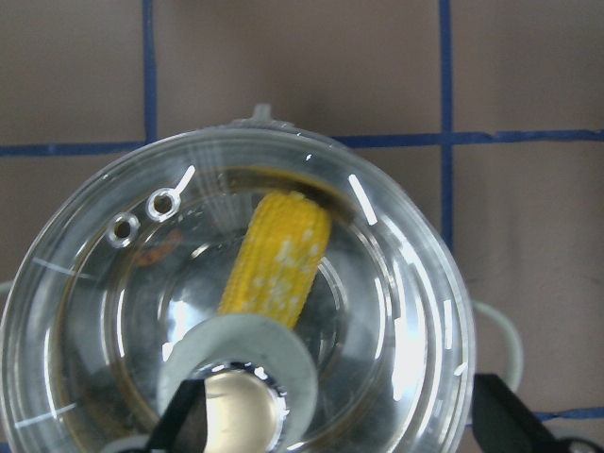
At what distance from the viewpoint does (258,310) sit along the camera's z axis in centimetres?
26.6

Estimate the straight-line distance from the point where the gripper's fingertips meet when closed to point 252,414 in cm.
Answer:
3.5

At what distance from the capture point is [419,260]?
0.780ft

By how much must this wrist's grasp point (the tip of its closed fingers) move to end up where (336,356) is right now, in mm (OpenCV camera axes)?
(10, 37, 161)

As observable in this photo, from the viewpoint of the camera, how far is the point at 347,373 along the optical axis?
1.030 ft

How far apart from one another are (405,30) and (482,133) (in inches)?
4.19

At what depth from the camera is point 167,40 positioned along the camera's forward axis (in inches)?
13.79

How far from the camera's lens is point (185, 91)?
35.2cm

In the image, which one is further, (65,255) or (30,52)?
(30,52)

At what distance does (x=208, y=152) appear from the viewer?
0.232 meters

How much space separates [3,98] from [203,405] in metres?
0.333

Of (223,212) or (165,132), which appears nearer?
(223,212)

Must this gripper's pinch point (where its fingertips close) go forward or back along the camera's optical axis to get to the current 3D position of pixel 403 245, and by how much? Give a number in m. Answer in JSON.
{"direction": "forward", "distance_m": 0.082}

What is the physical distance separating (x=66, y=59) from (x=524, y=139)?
0.380m

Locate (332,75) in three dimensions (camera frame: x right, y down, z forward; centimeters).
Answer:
(2.0, -12.2, 35.7)

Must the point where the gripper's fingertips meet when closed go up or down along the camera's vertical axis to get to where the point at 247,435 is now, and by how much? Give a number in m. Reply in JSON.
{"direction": "down", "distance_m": 0.021}

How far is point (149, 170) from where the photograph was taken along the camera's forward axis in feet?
0.748

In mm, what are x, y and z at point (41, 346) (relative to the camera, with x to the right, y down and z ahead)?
(-141, 65, 230)

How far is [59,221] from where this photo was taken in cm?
21.8

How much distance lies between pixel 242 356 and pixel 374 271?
0.150 meters

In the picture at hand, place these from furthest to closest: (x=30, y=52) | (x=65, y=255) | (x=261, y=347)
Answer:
(x=30, y=52), (x=65, y=255), (x=261, y=347)

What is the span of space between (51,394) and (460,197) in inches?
12.46

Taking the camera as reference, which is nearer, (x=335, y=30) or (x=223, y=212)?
(x=223, y=212)

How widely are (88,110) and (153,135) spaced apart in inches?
2.17

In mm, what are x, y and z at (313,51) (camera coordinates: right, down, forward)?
(5, -141, 356)

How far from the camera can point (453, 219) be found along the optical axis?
36.4 cm

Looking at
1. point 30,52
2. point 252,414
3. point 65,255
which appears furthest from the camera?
point 30,52
